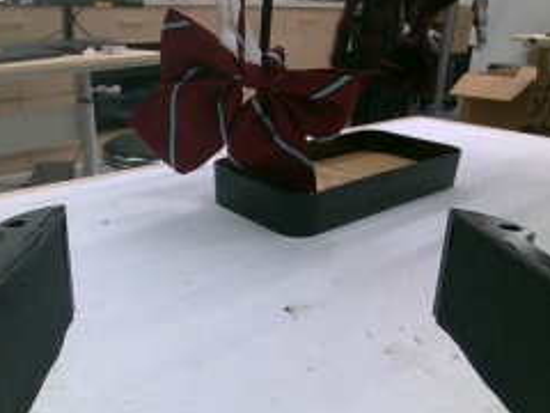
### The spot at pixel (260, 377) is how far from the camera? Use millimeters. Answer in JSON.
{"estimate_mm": 199}

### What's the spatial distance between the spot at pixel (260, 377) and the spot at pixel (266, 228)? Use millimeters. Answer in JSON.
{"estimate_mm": 147}

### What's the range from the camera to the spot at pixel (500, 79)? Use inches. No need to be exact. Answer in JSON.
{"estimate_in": 87}

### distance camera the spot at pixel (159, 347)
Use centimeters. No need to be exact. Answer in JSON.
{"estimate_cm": 21}

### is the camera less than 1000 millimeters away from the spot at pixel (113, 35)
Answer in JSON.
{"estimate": false}

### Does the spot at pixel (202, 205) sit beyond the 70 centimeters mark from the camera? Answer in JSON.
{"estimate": false}

